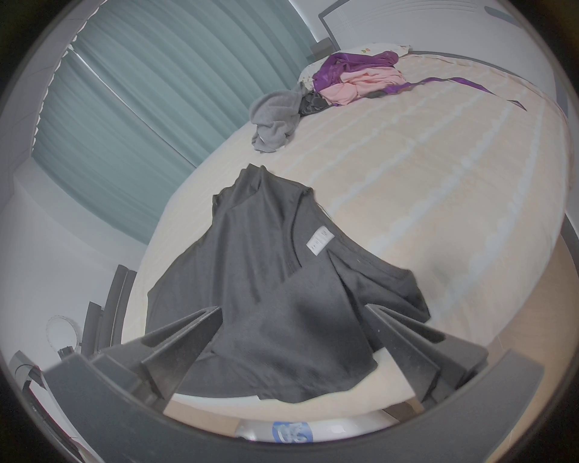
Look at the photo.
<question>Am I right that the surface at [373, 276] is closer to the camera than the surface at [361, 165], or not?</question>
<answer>Yes.</answer>
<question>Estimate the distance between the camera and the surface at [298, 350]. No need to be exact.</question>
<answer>0.12 metres.</answer>
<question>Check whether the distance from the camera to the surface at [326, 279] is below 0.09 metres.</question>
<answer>No.</answer>
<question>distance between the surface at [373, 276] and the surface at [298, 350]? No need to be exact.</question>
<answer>0.09 metres.</answer>
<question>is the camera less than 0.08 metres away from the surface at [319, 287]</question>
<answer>No.</answer>
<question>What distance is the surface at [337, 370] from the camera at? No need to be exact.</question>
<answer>0.10 metres.</answer>
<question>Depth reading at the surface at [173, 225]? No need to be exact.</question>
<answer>0.66 metres.</answer>
